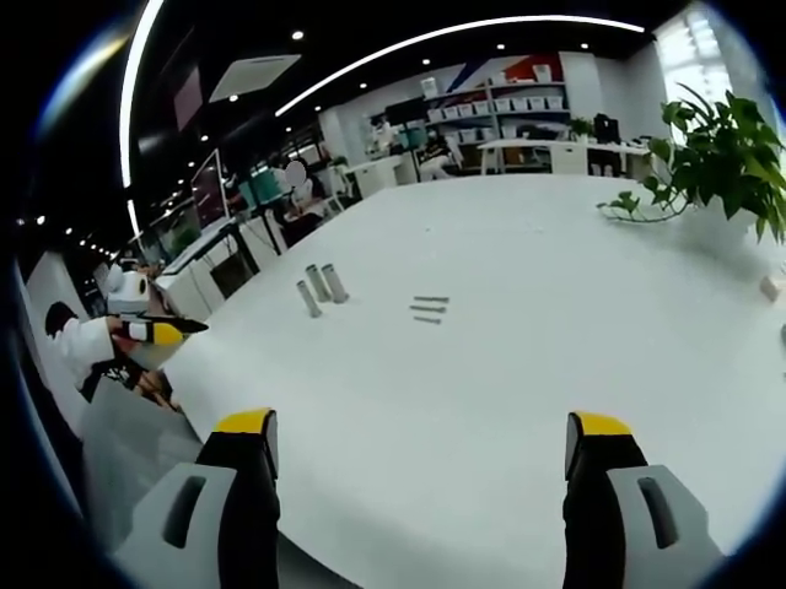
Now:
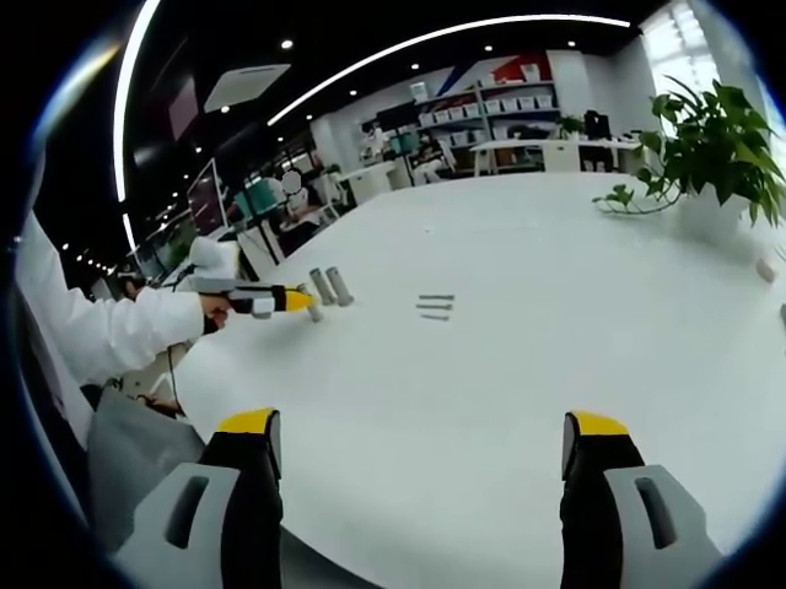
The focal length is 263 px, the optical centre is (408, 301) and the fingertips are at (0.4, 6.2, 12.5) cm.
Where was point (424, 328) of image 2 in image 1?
[418, 329]
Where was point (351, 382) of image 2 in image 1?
[343, 381]
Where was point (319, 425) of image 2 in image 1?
[311, 422]
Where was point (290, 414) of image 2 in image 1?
[283, 410]
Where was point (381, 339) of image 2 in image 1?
[374, 339]
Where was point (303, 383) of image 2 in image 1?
[297, 380]
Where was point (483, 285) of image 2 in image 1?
[479, 288]
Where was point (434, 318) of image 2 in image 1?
[426, 321]
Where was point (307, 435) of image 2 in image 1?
[299, 432]
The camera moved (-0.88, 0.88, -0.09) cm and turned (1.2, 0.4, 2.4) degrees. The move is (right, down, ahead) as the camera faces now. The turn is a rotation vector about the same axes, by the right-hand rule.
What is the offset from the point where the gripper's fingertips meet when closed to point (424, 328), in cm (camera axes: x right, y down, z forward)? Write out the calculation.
In image 1: (418, 329)
Lens distortion: small
With the camera's turn undone = (418, 329) rotated by (-1.2, -0.4, -2.4) degrees = (417, 334)
Parallax in x = 417 - 424 = -7 px, too small to triangulate
Depth ≈ 31.7 cm
Right of the camera = (x - centre x) * depth / focal length = (424 - 408) * 31.7 / 263 = 1.9 cm
Down from the camera = (y - centre y) * depth / focal length = (328 - 301) * 31.7 / 263 = 3.3 cm
Offset = (right, down, depth) - fingertips = (1.9, 3.3, 31.7) - (0.4, 6.2, 12.5) = (1.5, -2.9, 19.2) cm
Between the fingers? no
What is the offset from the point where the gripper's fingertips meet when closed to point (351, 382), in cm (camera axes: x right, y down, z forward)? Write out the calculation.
In image 1: (343, 381)
Lens distortion: small
With the camera's turn undone = (343, 381) rotated by (-1.2, -0.4, -2.4) degrees = (344, 390)
Parallax in y = 390 - 382 = 8 px, too small to triangulate
Depth ≈ 27.6 cm
Right of the camera ≈ -6.2 cm
Down from the camera ≈ 9.0 cm
Offset = (right, down, depth) - fingertips = (-6.2, 9.0, 27.6) - (0.4, 6.2, 12.5) = (-6.6, 2.8, 15.1) cm
Between the fingers? no
